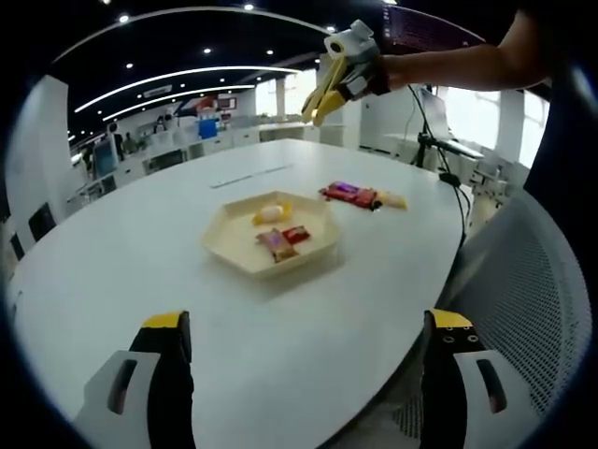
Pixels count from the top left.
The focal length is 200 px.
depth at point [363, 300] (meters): 0.210
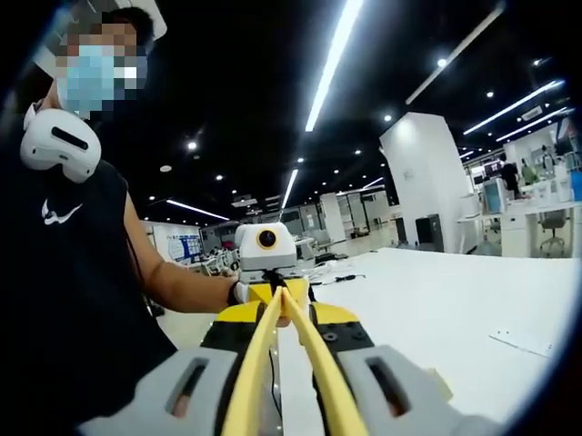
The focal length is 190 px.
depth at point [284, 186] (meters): 5.117
